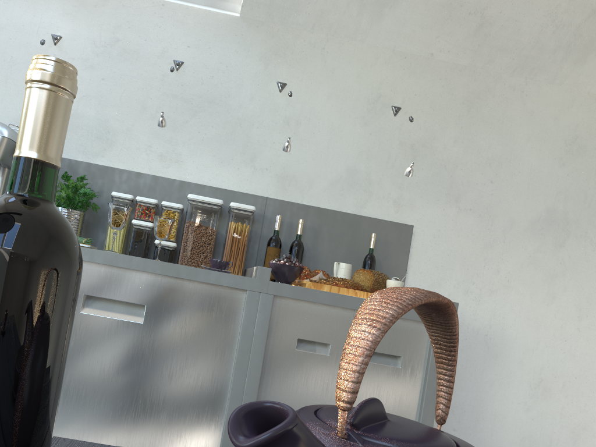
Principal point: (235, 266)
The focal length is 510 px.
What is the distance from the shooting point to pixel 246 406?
0.73 feet

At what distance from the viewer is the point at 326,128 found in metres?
2.60

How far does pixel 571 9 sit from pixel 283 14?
1374mm

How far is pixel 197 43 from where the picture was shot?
2.56m

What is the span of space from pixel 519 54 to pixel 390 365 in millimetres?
1800

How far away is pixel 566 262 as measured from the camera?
2.68 meters

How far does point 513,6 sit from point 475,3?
0.60 ft

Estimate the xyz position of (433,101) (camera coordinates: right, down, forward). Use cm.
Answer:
(104, -86, 265)

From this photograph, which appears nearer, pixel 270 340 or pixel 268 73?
pixel 270 340

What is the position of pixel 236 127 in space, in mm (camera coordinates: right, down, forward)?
(12, -700, 2562)

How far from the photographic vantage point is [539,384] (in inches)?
104

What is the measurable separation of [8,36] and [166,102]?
0.82 metres

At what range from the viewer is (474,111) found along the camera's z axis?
2661 mm

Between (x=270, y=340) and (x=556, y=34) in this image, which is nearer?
(x=270, y=340)

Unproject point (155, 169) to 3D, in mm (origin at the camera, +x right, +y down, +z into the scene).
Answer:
(-392, -483, 2527)

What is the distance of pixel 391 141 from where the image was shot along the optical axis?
2623mm

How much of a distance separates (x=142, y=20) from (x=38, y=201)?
8.21 feet

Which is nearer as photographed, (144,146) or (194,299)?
(194,299)

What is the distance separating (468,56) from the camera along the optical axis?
2.63 metres

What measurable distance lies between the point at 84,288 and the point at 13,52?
1.35 metres

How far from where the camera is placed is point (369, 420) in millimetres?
288
